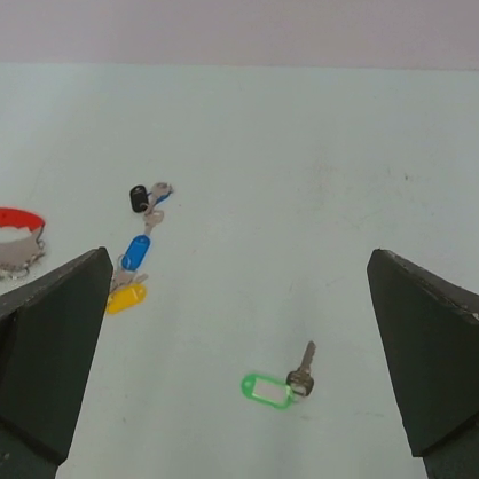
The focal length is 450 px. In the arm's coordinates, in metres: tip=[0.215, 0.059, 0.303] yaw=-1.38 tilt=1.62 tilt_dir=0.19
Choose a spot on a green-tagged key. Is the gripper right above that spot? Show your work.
Green-tagged key: pixel (268, 389)
Spot straight below the gripper: (281, 464)
Error right in the image ≈ -0.008 m
Error up in the image ≈ 0.062 m
Image right, in the arm's axes = (cos(yaw), sin(yaw)) = (cos(-1.38), sin(-1.38)) = (0.190, -0.982)
Image up, in the arm's axes = (-sin(yaw), cos(yaw)) = (0.982, 0.190)
Move = error right * image right + error up * image up = -0.008 * (0.190, -0.982) + 0.062 * (0.982, 0.190) = (0.059, 0.020) m
Target = tip + move = (0.215, 0.059) + (0.059, 0.020) = (0.274, 0.079) m
Length of the move = sqrt(0.059^2 + 0.020^2) = 0.062 m
Lined up (within 0.02 m)? 0.062 >= 0.02, so no
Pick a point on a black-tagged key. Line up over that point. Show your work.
Black-tagged key: pixel (139, 198)
Spot straight below the gripper: (281, 464)
Error right in the image ≈ -0.163 m
Error up in the image ≈ 0.299 m
Image right, in the arm's axes = (cos(yaw), sin(yaw)) = (cos(-1.38), sin(-1.38)) = (0.190, -0.982)
Image up, in the arm's axes = (-sin(yaw), cos(yaw)) = (0.982, 0.190)
Move = error right * image right + error up * image up = -0.163 * (0.190, -0.982) + 0.299 * (0.982, 0.190) = (0.263, 0.217) m
Target = tip + move = (0.215, 0.059) + (0.263, 0.217) = (0.478, 0.276) m
Length of the move = sqrt(0.263^2 + 0.217^2) = 0.341 m
Lined up before moving (within 0.02 m)? 0.341 >= 0.02, so no
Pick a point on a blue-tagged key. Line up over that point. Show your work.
Blue-tagged key: pixel (136, 251)
Spot straight below the gripper: (281, 464)
Error right in the image ≈ -0.153 m
Error up in the image ≈ 0.218 m
Image right, in the arm's axes = (cos(yaw), sin(yaw)) = (cos(-1.38), sin(-1.38)) = (0.190, -0.982)
Image up, in the arm's axes = (-sin(yaw), cos(yaw)) = (0.982, 0.190)
Move = error right * image right + error up * image up = -0.153 * (0.190, -0.982) + 0.218 * (0.982, 0.190) = (0.185, 0.192) m
Target = tip + move = (0.215, 0.059) + (0.185, 0.192) = (0.400, 0.251) m
Length of the move = sqrt(0.185^2 + 0.192^2) = 0.267 m
Lined up before moving (within 0.02 m)? 0.267 >= 0.02, so no
